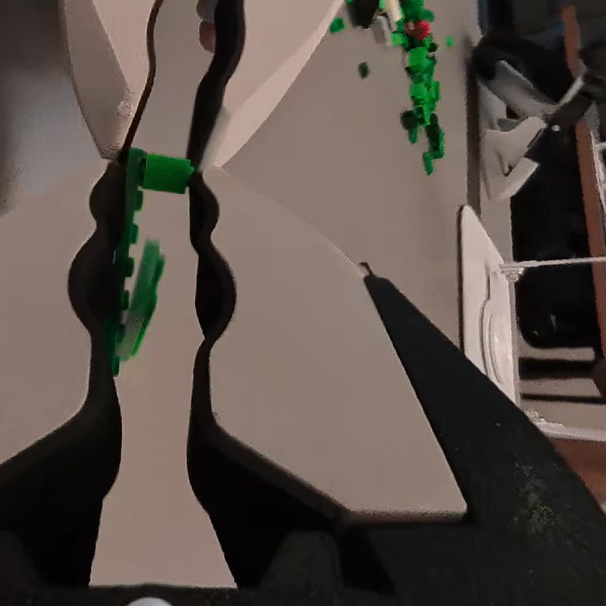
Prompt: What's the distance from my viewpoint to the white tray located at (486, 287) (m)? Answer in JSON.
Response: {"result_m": 0.614}

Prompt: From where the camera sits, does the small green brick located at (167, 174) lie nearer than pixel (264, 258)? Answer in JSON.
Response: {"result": false}

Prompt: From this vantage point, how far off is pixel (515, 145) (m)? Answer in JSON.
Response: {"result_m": 0.677}

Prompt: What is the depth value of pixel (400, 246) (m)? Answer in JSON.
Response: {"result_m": 0.423}

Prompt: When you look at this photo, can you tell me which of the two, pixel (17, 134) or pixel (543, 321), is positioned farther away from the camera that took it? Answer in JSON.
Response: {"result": "pixel (543, 321)"}

